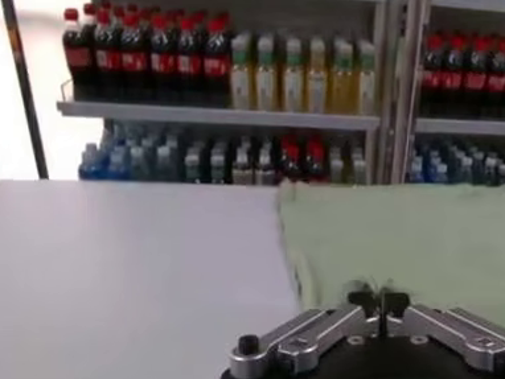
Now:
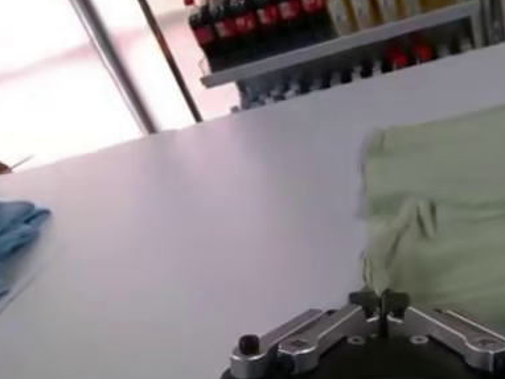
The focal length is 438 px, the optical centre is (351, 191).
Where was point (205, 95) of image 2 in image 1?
[59, 123]
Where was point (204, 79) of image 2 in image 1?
[62, 105]
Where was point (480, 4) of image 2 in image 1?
[379, 123]
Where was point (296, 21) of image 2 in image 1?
[193, 79]
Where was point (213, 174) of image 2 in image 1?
[11, 274]
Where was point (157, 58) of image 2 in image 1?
[6, 58]
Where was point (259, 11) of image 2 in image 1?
[154, 55]
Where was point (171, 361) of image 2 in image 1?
out of view
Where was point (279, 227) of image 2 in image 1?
out of view
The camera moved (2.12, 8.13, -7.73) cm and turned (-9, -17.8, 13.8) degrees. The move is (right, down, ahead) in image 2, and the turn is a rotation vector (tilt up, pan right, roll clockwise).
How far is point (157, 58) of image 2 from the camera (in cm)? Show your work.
Match in image 1: (6, 58)
Lens distortion: too large to triangulate
Depth ≈ 202.8 cm
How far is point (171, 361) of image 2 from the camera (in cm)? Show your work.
Match in image 1: out of view, so can't triangulate
Depth ≈ 29.6 cm
